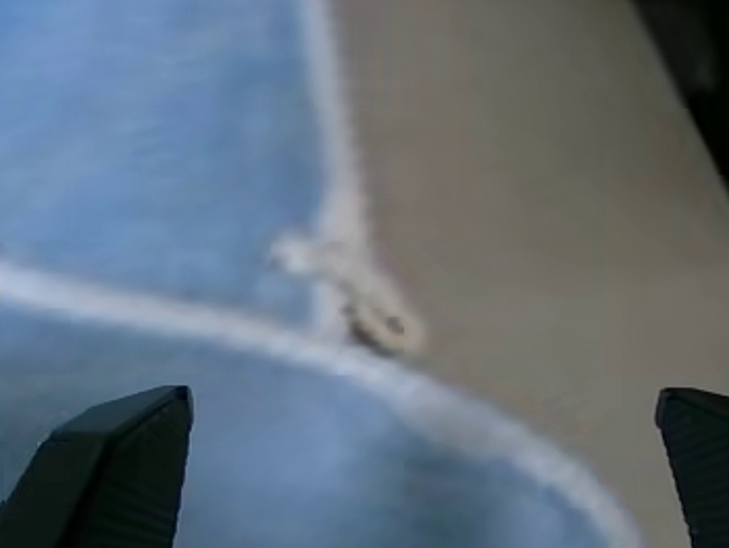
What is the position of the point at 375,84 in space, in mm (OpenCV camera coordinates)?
(3, -48, 213)

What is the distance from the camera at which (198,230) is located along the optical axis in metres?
0.17

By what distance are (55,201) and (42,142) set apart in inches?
0.66

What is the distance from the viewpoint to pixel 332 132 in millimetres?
197

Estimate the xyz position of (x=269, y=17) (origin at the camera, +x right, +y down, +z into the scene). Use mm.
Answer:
(-24, -65, 213)

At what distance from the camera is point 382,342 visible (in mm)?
167

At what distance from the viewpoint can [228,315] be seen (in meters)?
0.16

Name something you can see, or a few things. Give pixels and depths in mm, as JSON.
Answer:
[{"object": "small white tag", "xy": [359, 288], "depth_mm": 175}]

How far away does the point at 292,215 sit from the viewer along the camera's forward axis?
0.18 m

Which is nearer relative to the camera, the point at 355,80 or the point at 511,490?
the point at 511,490

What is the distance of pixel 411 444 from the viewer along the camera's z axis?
15.2 cm

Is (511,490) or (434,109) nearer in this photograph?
(511,490)

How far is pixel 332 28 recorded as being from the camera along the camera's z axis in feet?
0.72

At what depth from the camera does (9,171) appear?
0.18m

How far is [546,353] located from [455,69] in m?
0.09

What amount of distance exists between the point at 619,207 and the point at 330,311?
0.284 feet

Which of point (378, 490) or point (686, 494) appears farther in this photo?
point (378, 490)

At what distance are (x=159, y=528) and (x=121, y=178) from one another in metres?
0.11
